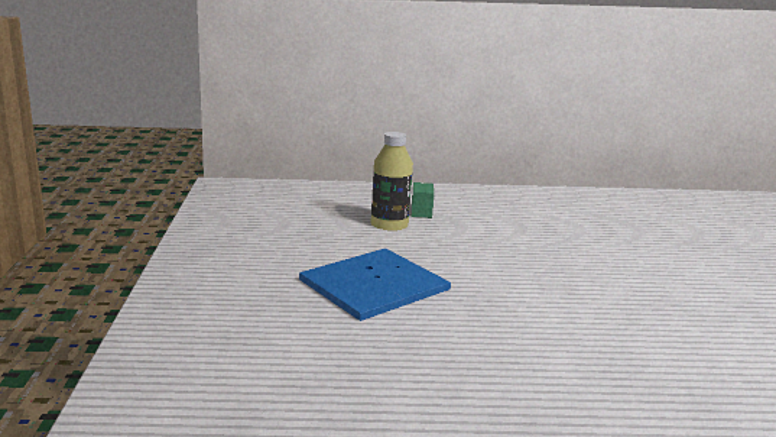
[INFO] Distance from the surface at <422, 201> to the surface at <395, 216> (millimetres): 70
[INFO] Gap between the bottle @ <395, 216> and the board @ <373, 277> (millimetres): 84
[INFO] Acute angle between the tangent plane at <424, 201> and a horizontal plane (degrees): 90
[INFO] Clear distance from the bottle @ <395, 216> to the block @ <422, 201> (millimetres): 17
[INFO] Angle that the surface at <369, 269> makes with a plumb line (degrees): 89
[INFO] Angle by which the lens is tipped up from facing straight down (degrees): 69
